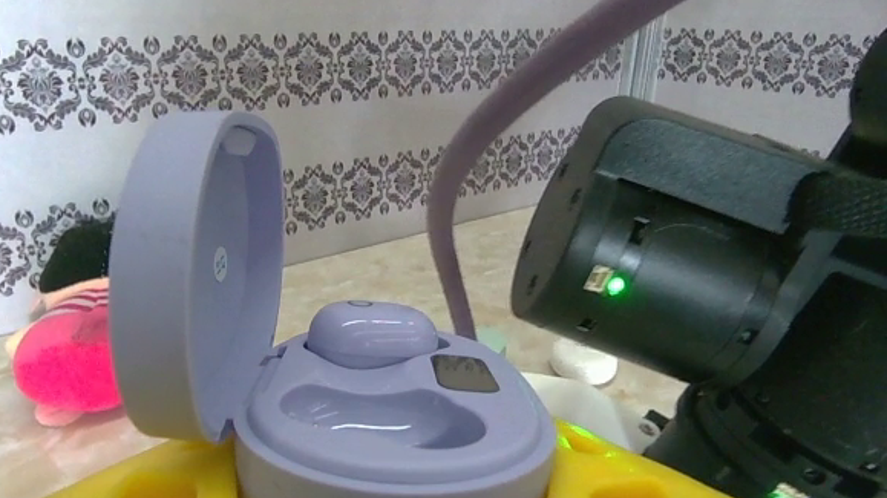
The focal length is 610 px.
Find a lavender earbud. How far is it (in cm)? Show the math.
Pixel: (360, 336)
Opposite edges: (308, 334), (437, 334)
Apparent size = 437 - 308 = 129 px
Actual size: about 2.0 cm
Distance = focal length * actual size / apparent size = 610 * 2.0 / 129 = 9.5 cm
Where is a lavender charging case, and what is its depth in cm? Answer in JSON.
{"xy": [394, 478], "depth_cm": 5.9}
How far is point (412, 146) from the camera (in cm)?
70.2
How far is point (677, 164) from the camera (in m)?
0.15
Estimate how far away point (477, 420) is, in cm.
7.1
